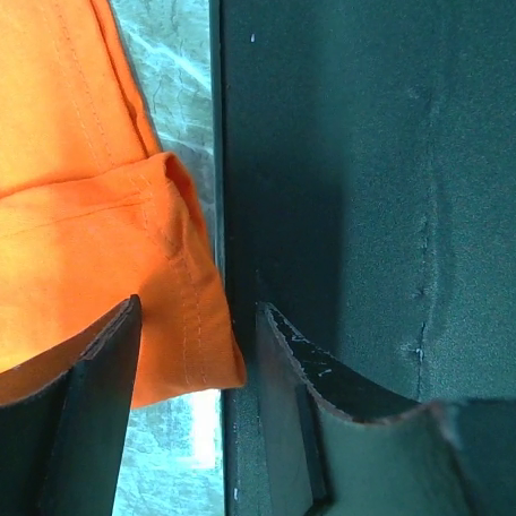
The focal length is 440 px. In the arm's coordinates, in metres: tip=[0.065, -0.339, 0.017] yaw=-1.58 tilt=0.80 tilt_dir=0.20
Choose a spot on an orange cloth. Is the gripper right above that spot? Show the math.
Orange cloth: at (19, 199)
Going straight down, the gripper lands at: (195, 311)
Gap right in the picture ≈ -0.066 m
Gap up in the picture ≈ 0.037 m
Picture right, in the arm's axes = (cos(yaw), sin(yaw)) = (cos(-1.58), sin(-1.58)) = (-0.009, -1.000)
Picture up, in the arm's axes = (-sin(yaw), cos(yaw)) = (1.000, -0.009)
Move = gap right × picture right + gap up × picture up = -0.066 × (-0.009, -1.000) + 0.037 × (1.000, -0.009) = (0.038, 0.066) m
Goal = tip + move = (0.065, -0.339) + (0.038, 0.066) = (0.103, -0.273) m
Distance to move = √(0.038² + 0.066²) = 0.076 m
Lined up (within 0.02 m)? 0.076 ≥ 0.02, so no
